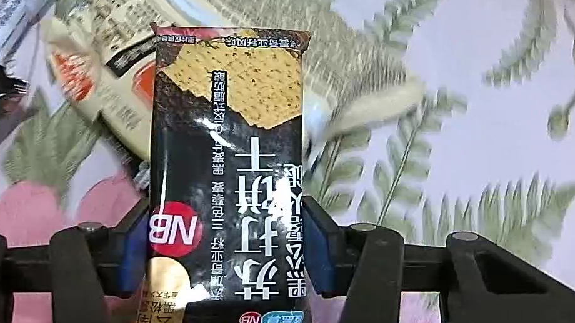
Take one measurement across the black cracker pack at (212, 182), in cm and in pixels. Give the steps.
Physical size ≈ 4.5 cm
Endpoints: (150, 182), (302, 184)
Apparent size = √((302 - 150)² + (184 - 182)²) = 152 px
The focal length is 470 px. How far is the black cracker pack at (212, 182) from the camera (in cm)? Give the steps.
Depth = focal length × physical size / apparent size = 470 × 4.5 / 152 = 13.9 cm
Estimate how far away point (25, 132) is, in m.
0.227
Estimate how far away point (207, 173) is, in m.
0.136
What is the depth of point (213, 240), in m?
0.129
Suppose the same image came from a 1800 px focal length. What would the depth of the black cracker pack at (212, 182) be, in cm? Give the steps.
Depth = focal length × physical size / apparent size = 1800 × 4.5 / 152 = 53.3 cm
